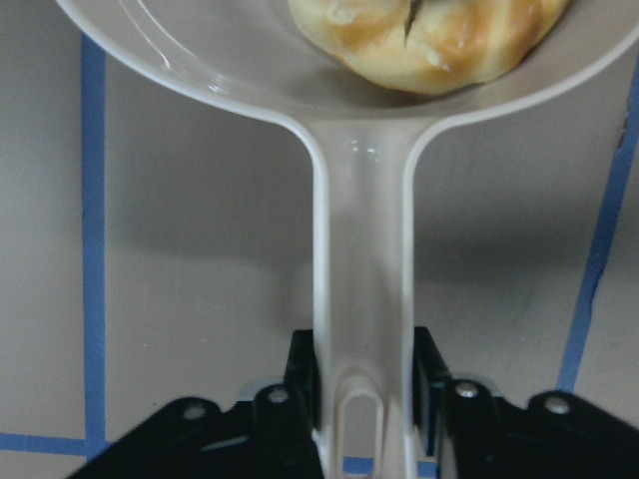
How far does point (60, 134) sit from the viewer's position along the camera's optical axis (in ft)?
0.659

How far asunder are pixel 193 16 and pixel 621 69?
186 millimetres

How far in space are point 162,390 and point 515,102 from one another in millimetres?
204

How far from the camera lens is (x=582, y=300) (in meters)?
0.232

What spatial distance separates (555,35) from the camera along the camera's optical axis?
17.4 cm

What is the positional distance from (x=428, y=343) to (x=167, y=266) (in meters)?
0.132

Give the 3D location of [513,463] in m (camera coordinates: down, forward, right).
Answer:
(0.043, 0.089, 0.036)

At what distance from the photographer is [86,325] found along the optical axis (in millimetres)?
221

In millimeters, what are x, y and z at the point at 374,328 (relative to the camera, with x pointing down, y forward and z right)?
(29, 150, 15)

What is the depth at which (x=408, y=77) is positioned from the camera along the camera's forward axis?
6.72 inches

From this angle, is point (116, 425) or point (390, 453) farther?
point (116, 425)

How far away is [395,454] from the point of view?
14.8cm

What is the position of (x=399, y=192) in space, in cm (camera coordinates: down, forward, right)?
(-1.5, 14.9, 2.3)

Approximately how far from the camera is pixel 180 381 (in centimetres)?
23.0

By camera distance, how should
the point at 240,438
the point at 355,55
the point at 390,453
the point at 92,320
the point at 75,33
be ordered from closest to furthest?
the point at 240,438, the point at 390,453, the point at 355,55, the point at 75,33, the point at 92,320

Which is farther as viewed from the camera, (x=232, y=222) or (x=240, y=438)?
(x=232, y=222)

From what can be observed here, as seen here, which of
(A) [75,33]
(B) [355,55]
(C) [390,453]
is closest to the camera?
(C) [390,453]

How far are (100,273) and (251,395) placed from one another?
143mm

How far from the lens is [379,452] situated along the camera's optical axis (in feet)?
0.509

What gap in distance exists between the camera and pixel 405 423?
14.1 centimetres

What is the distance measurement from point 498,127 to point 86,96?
18.0 cm

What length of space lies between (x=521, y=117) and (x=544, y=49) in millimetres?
39

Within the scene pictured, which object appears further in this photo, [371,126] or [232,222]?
[232,222]
